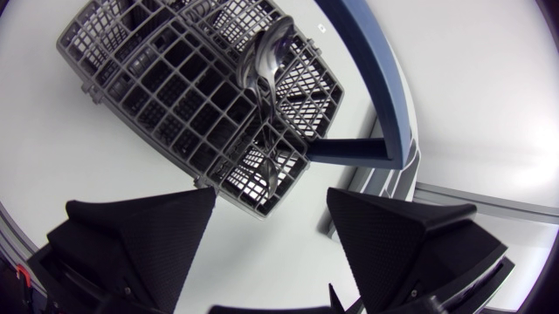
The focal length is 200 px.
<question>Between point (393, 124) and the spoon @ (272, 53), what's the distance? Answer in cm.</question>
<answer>7.0</answer>
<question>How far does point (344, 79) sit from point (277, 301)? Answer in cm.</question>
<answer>48.8</answer>
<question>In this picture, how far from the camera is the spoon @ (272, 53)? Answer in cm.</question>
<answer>9.9</answer>
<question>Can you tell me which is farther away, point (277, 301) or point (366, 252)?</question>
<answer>point (277, 301)</answer>
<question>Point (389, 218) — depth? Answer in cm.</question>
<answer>5.7</answer>
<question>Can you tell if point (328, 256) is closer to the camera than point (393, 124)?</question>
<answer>no</answer>
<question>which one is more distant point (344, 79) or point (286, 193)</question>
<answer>point (344, 79)</answer>
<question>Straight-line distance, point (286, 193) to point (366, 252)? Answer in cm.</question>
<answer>9.4</answer>
